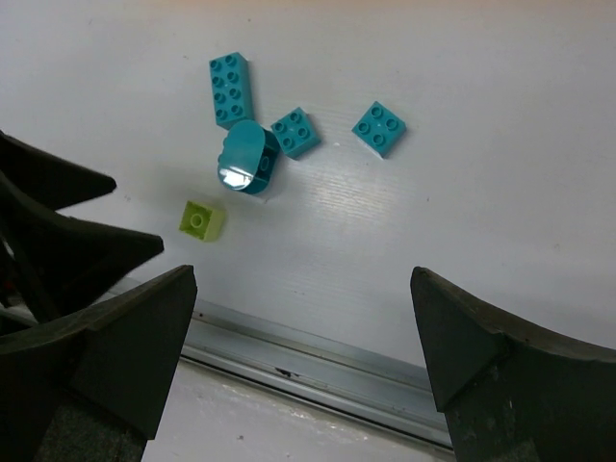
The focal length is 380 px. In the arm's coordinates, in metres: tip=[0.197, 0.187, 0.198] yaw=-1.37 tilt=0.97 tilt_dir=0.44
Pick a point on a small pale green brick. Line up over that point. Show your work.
Small pale green brick: at (202, 221)
Spot straight below the gripper: (382, 262)
Gap right in the image ≈ -0.161 m
Gap up in the image ≈ 0.036 m
Image right, in the arm's axes = (cos(yaw), sin(yaw)) = (cos(-1.37), sin(-1.37)) = (0.199, -0.980)
Image up, in the arm's axes = (-sin(yaw), cos(yaw)) = (0.980, 0.199)
Move = gap right × image right + gap up × image up = -0.161 × (0.199, -0.980) + 0.036 × (0.980, 0.199) = (0.003, 0.165) m
Goal = tip + move = (0.197, 0.187) + (0.003, 0.165) = (0.200, 0.352) m
Distance to move = √(0.003² + 0.165²) = 0.165 m
Lined up already (within 0.02 m)? 0.165 ≥ 0.02, so no
